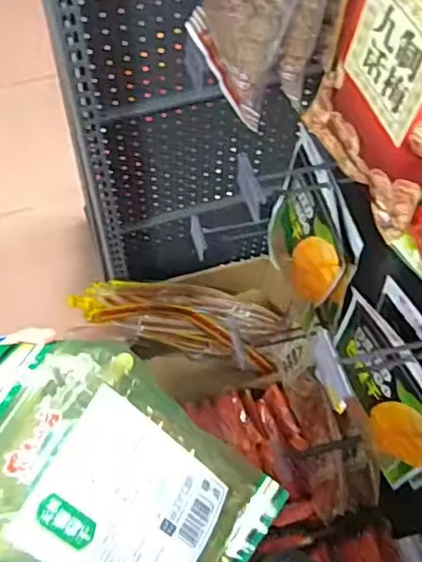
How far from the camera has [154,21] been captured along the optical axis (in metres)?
0.788

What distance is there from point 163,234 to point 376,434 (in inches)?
25.58

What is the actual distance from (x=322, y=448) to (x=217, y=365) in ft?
1.330

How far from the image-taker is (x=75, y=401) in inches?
14.60

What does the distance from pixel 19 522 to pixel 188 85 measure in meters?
0.717

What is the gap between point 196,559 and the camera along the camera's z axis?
39.3 centimetres

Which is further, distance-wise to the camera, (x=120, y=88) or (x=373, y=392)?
(x=120, y=88)

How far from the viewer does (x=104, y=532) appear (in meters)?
0.357

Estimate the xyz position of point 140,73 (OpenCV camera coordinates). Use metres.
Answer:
(-0.101, -0.296, 0.848)

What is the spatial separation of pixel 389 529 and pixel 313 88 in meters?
0.760

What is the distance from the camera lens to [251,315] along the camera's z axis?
127.9 cm

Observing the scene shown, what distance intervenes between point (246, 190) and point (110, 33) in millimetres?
475

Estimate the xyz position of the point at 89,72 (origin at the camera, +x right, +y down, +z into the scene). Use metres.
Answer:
(-0.162, -0.276, 0.784)

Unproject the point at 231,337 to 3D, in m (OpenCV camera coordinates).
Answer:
(0.042, 0.119, 1.265)

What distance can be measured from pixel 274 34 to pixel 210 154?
1.697 feet

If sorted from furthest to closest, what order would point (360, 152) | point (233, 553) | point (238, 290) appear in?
point (238, 290) > point (360, 152) > point (233, 553)

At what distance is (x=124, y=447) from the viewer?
0.369 meters

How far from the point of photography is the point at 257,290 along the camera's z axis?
1289 mm

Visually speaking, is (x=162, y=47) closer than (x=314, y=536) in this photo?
Yes

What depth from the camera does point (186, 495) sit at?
0.391 metres

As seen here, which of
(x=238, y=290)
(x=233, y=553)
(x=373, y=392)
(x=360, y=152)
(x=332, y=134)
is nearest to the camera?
(x=233, y=553)

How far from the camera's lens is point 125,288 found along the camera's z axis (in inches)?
46.51

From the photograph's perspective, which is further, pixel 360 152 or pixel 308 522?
pixel 308 522
